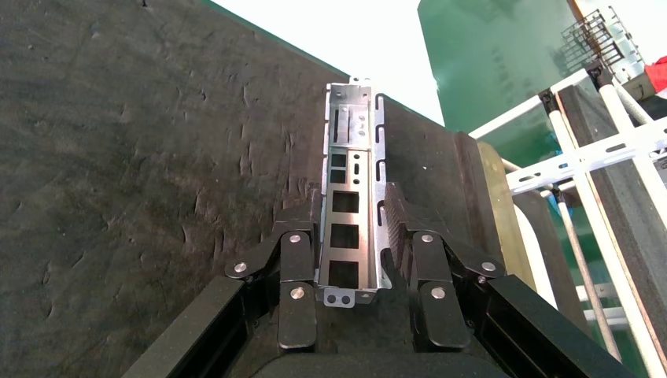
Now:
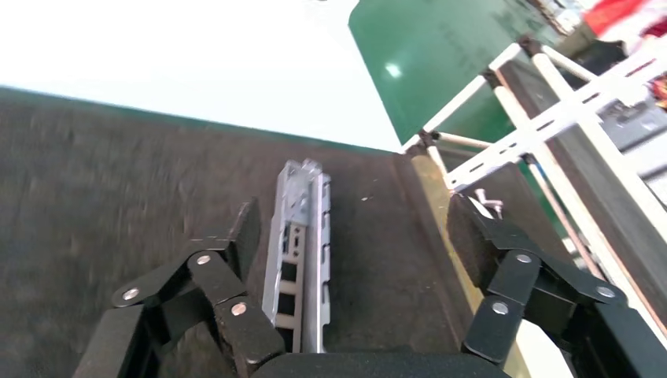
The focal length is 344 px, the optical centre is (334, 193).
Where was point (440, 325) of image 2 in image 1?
hidden
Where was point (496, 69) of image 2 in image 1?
[556, 92]
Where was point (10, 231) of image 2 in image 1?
[62, 74]
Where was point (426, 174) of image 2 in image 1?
[488, 162]
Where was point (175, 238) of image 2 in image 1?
[230, 141]
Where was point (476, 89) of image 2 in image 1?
[528, 109]
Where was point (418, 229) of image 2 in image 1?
[473, 215]
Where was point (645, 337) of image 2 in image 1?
on the gripper
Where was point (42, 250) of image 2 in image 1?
[92, 105]
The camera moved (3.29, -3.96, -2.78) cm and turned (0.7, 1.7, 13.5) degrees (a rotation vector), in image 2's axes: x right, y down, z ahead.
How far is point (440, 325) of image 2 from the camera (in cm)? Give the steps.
In image 1: hidden, so can't triangulate
Estimated depth ≈ 27.4 cm
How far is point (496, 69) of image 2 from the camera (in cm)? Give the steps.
In image 1: (556, 92)
Lens distortion: small
With the camera's turn undone = (556, 92) rotated by (-0.7, -1.7, -13.5) degrees = (513, 51)
Parallax in y = 51 - 69 = -18 px
Pixels from centre = 51 - 193 = -142 px
Depth = (focal length · move down - pixels from centre · move ahead) / parallax = (344 · (-3.96) - (-142) · (-2.78)) / (-18) = (-1362.24 - 394.76) / (-18) = -1757 / (-18) = 97.6 cm
